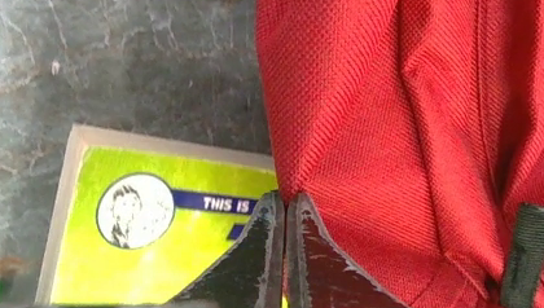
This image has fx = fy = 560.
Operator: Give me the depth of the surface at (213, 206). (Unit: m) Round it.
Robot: 0.18 m
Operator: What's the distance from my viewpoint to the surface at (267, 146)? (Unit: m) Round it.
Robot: 0.21 m
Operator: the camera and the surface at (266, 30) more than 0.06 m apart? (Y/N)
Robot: Y
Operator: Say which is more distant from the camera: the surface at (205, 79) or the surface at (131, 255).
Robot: The surface at (205, 79)
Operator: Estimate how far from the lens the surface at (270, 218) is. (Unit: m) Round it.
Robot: 0.12 m
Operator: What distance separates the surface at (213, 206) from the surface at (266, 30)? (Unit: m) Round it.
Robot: 0.07 m
